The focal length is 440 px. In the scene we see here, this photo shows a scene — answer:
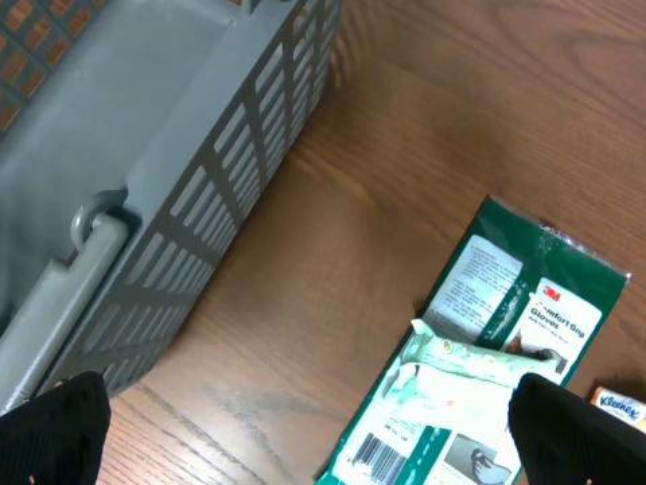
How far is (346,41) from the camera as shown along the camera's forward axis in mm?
451

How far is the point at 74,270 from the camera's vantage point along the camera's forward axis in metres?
0.131

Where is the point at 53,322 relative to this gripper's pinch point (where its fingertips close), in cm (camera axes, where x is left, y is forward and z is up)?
(7.7, 3.3, 1.0)

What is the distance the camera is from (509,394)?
0.350 meters

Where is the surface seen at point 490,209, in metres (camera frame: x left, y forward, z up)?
(-0.156, 0.414, 0.031)

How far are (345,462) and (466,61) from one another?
15.67 inches

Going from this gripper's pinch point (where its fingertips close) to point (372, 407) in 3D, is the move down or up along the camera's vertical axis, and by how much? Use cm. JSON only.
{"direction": "down", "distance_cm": 10.6}

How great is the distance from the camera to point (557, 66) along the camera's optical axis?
1.477ft

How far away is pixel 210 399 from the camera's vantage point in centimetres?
37.9

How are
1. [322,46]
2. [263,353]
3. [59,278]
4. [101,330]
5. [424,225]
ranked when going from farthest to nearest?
[424,225] → [263,353] → [322,46] → [101,330] → [59,278]

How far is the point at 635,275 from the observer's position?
16.03 inches

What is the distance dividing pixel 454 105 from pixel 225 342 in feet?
1.041

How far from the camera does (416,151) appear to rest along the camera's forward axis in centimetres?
42.8

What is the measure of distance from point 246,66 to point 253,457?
333 millimetres

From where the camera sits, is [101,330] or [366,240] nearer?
[101,330]

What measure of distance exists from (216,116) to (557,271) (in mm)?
359

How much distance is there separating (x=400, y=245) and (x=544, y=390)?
326 mm

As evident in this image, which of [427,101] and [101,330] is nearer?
[101,330]

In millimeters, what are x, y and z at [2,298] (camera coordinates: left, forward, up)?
(284, 372, -49)

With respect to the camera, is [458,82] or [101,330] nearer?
[101,330]

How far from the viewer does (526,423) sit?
0.090m

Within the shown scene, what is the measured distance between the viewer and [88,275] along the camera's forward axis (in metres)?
0.131

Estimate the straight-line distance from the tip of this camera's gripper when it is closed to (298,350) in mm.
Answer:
300

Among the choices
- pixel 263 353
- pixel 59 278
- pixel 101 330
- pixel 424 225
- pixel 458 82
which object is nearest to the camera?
pixel 59 278

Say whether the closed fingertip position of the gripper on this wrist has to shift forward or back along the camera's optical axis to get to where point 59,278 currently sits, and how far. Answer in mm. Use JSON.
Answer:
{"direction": "forward", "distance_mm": 36}

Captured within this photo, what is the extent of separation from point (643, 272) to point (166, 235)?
1.391 ft

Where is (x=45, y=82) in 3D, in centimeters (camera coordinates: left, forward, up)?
(26.1, 39.6, 15.0)
